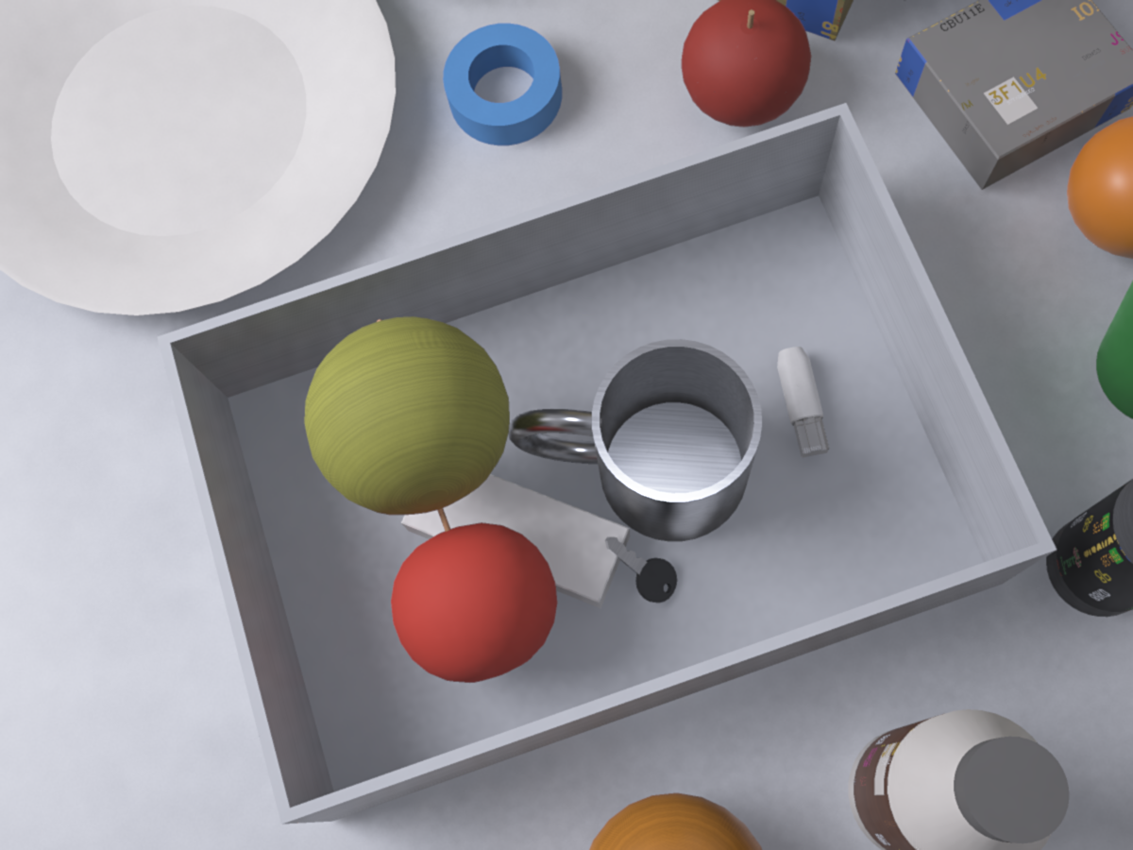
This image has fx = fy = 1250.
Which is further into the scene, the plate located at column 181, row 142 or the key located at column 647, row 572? The more distant is the plate.
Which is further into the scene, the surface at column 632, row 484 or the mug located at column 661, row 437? The more distant is the mug located at column 661, row 437.
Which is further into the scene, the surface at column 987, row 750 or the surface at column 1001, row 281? The more distant is the surface at column 1001, row 281.
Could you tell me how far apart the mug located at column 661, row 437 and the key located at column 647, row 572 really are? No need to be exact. They're about 6 centimeters apart.
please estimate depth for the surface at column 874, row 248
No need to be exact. It's roughly 53 centimeters from the lens.
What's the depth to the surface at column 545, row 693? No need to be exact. It's 53 centimeters away.
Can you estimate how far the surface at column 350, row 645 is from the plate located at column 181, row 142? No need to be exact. Around 27 centimeters, point to point.
